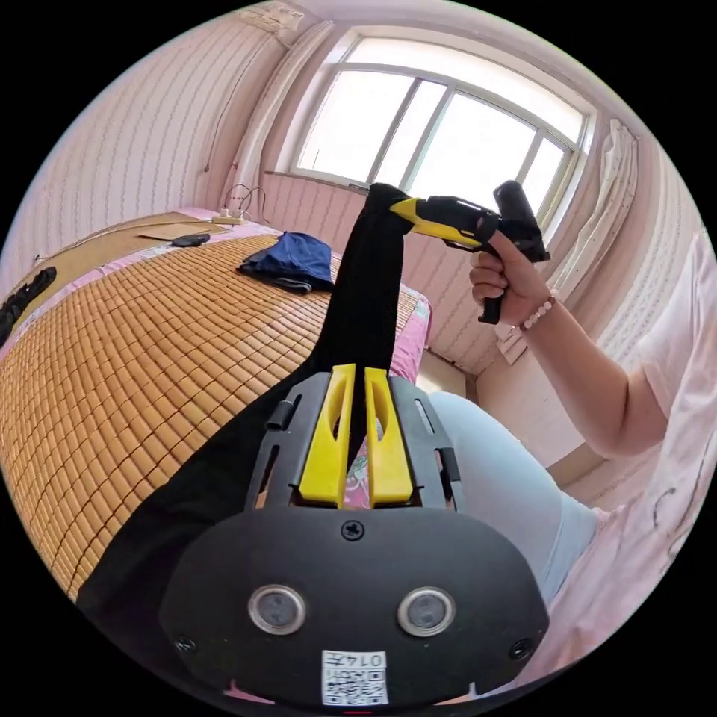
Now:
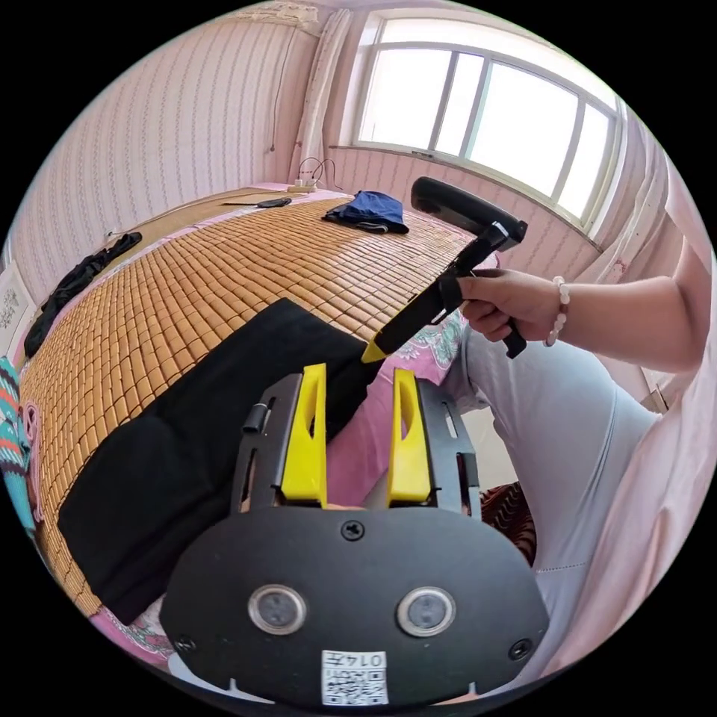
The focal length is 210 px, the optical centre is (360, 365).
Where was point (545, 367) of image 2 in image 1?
[491, 506]
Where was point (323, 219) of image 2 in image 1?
[237, 271]
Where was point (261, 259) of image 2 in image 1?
[152, 346]
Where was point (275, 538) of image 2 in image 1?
on the gripper
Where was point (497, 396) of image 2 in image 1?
hidden
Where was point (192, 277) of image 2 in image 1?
[81, 372]
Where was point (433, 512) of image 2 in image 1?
on the gripper
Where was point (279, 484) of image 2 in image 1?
on the gripper
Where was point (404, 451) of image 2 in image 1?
moved
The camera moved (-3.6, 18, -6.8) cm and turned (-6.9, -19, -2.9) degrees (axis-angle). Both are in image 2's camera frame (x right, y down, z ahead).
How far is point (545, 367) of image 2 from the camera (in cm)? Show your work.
In image 1: (491, 506)
Lens distortion: too large to triangulate
Depth by eye ≈ 24.1 cm
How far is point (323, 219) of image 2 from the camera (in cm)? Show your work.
In image 1: (237, 271)
Lens distortion: too large to triangulate
Depth by eye ≈ 73.1 cm
